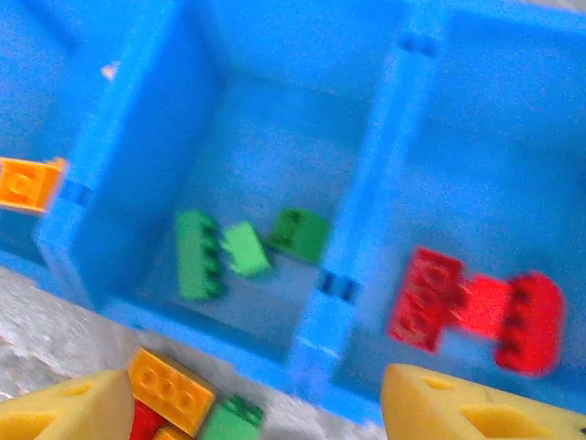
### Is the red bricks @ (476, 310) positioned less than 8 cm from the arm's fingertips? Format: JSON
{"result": false}

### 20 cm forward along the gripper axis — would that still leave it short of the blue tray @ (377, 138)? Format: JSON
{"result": false}

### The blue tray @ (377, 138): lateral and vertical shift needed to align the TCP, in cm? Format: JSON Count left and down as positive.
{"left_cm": -6.3, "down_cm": -2.7}

